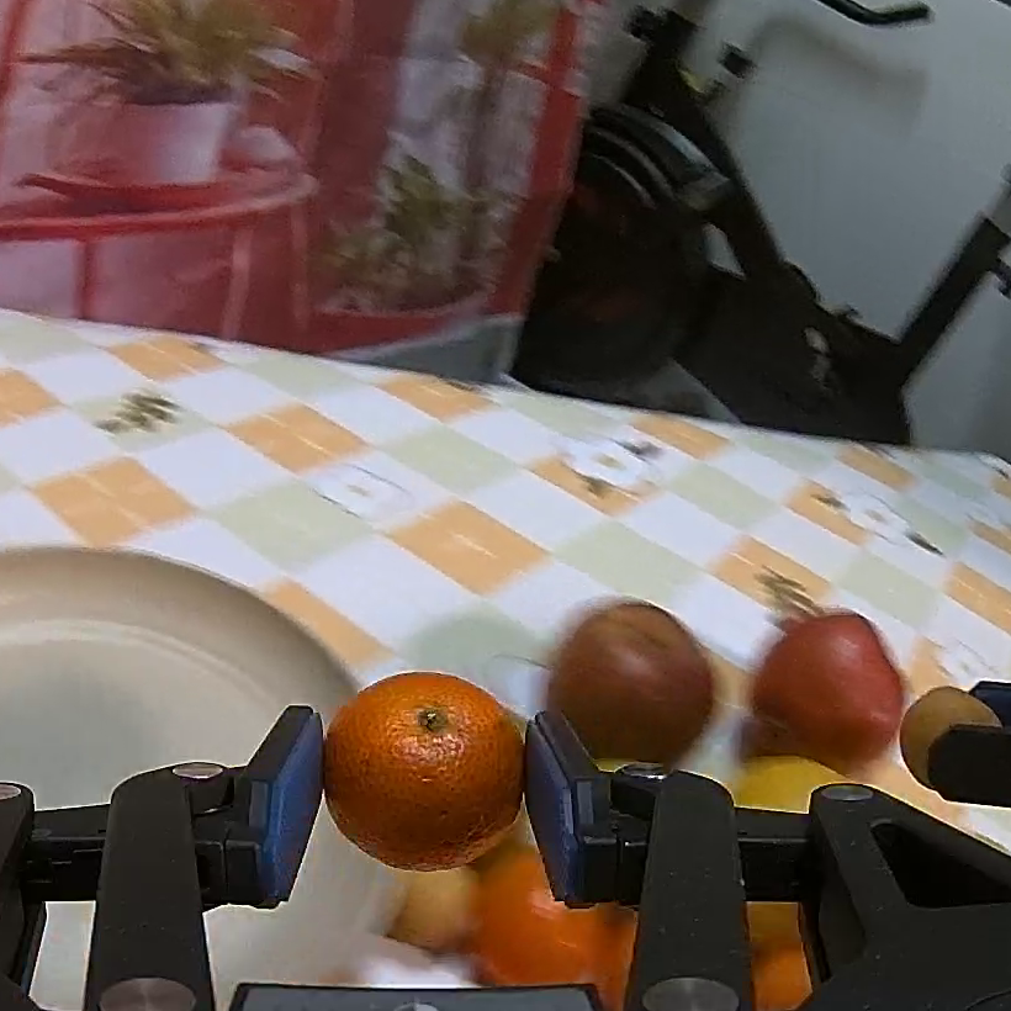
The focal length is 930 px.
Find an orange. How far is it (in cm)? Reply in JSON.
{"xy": [425, 756], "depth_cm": 14.7}
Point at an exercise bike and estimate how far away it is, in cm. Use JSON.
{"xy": [631, 300], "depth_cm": 146.0}
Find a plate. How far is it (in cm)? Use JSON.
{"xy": [63, 672], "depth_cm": 29.1}
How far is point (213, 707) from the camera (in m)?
0.297
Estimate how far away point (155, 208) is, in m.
0.883
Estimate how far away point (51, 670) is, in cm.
29.1
